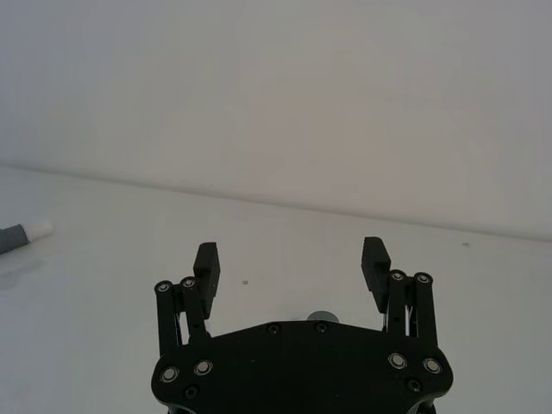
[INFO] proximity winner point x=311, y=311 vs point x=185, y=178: point x=311, y=311
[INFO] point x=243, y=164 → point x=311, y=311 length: 24.5 cm
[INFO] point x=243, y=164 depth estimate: 49.9 cm
